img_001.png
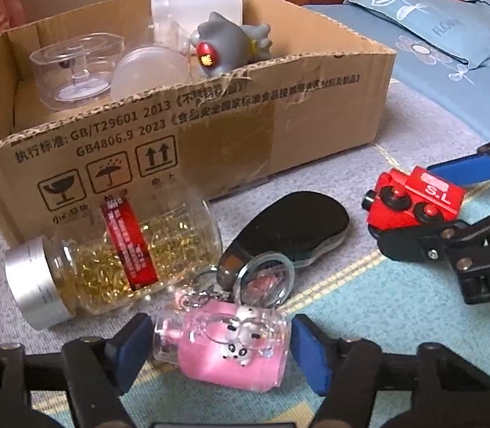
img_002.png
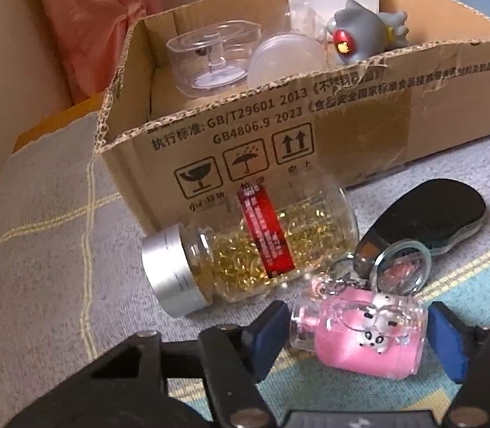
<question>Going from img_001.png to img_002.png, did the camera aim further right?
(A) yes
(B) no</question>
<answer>B</answer>
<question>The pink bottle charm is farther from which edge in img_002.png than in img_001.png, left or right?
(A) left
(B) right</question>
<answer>A</answer>
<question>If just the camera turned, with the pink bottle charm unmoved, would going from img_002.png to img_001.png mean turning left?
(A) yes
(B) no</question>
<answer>B</answer>
